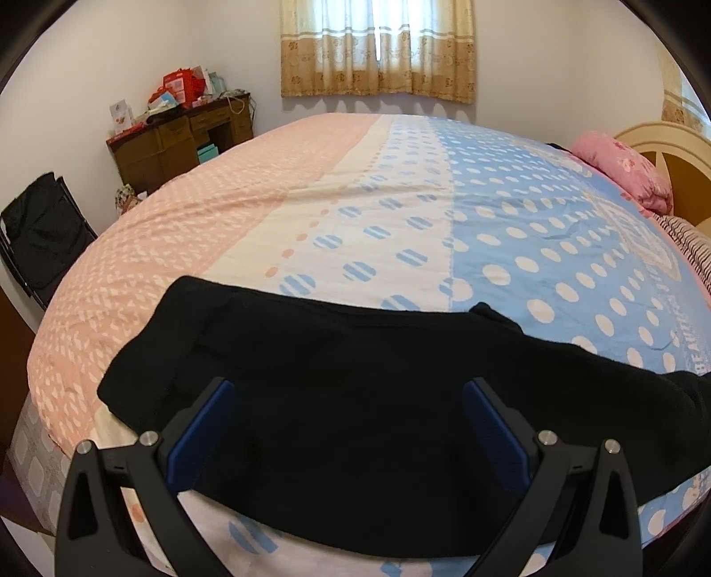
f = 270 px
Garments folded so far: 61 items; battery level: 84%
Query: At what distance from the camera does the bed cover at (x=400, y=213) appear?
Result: 31.8cm
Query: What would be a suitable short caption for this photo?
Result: Gripper reaching toward black fabric
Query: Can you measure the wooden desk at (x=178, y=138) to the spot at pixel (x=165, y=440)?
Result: 186.2cm
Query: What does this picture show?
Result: A gripper with blue pads is held over a dark piece of fabric spread on a patterned sheet, with a curtained window and a cluttered wooden desk in the background.
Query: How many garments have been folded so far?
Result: 61 items have been folded so far.
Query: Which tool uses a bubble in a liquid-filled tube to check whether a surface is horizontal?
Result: A spirit level
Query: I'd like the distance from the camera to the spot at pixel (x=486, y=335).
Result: 16.5cm
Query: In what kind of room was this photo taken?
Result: A bedroom
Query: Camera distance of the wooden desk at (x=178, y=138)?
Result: 122.0cm
